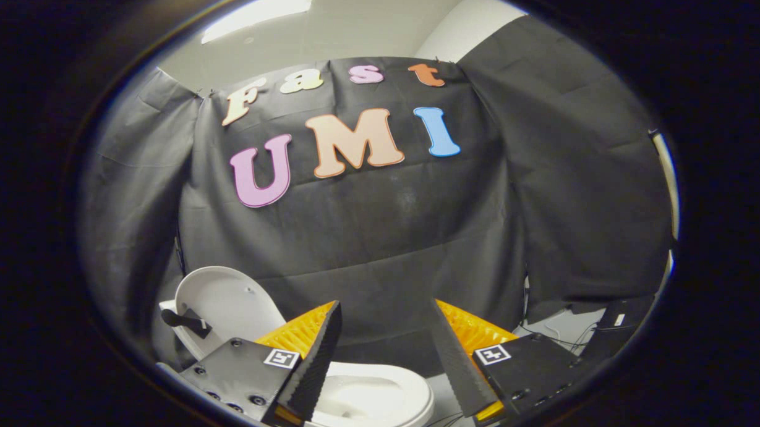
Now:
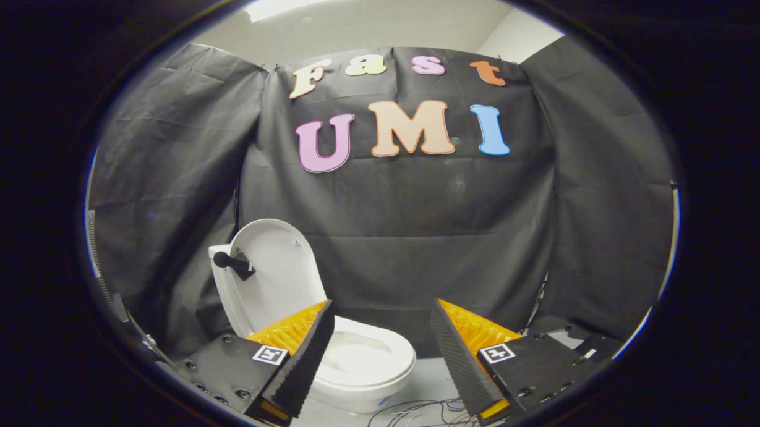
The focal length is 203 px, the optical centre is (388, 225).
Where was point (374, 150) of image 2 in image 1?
[317, 171]
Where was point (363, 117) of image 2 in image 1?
[301, 136]
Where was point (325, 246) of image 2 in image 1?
[284, 289]
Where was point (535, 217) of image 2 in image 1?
[501, 211]
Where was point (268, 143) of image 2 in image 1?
[202, 179]
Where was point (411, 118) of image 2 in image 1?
[353, 130]
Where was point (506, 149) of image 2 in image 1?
[456, 148]
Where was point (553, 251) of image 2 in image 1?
[527, 241]
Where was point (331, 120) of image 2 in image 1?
[266, 145]
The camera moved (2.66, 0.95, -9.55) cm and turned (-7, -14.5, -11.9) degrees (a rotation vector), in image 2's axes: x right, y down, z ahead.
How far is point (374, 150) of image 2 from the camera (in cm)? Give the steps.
Same point in image 1: (317, 171)
Lens distortion: too large to triangulate
Depth ≈ 76.8 cm
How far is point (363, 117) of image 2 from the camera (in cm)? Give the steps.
Same point in image 1: (301, 136)
Lens distortion: too large to triangulate
Depth ≈ 75.5 cm
